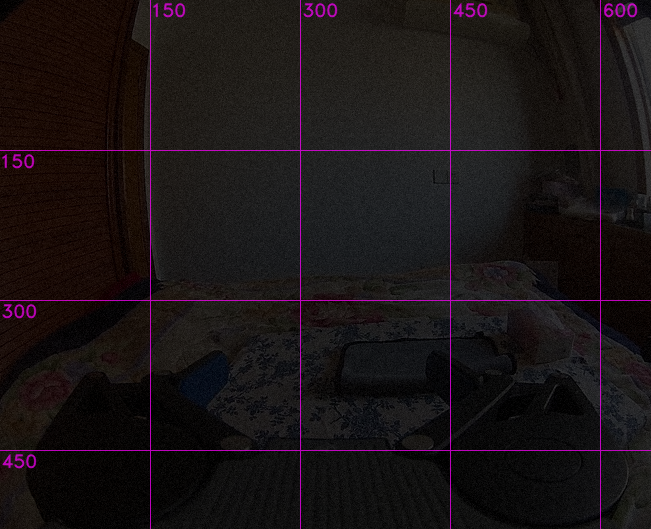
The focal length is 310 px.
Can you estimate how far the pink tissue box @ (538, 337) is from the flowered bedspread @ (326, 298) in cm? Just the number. 63.8
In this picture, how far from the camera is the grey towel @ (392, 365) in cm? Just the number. 48.9
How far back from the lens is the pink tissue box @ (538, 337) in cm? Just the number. 43.1
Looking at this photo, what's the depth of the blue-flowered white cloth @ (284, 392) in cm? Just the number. 44.4
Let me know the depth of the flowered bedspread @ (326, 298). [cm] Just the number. 95.1
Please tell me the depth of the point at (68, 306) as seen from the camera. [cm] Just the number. 60.9
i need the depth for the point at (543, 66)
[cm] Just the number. 145.6
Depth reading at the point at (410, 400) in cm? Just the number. 39.9
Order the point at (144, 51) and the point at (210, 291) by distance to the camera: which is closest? point at (210, 291)
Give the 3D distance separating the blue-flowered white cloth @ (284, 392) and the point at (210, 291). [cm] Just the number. 68.1
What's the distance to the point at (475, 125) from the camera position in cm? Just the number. 162.8
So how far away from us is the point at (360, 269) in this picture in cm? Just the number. 185.3
